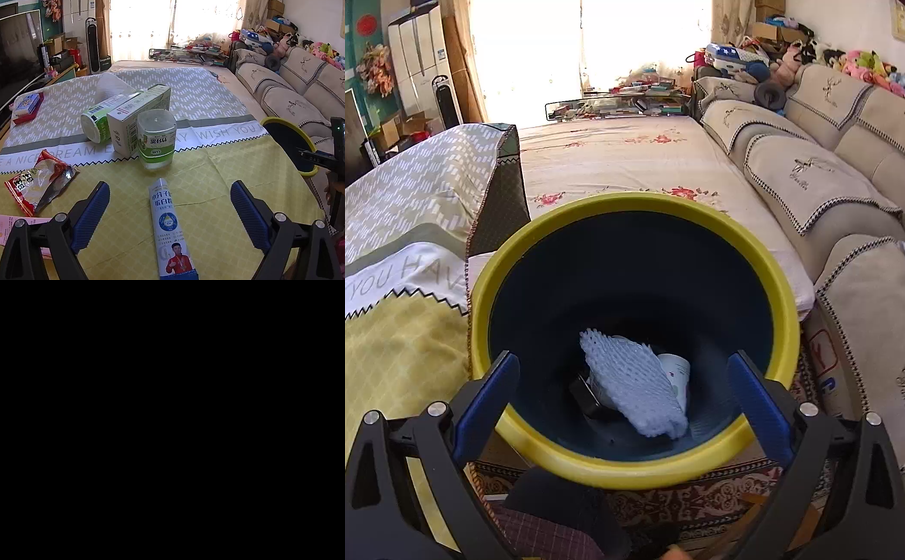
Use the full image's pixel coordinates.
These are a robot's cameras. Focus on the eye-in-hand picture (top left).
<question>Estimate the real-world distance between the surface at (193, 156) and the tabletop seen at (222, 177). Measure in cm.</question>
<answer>5.6 cm</answer>
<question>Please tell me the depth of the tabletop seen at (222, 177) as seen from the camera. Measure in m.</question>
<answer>0.227 m</answer>
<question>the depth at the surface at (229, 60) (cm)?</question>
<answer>228.0 cm</answer>
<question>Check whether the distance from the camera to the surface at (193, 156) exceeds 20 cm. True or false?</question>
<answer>true</answer>
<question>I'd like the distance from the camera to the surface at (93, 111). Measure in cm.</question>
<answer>22.2 cm</answer>
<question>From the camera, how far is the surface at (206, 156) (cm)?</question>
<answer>25.5 cm</answer>
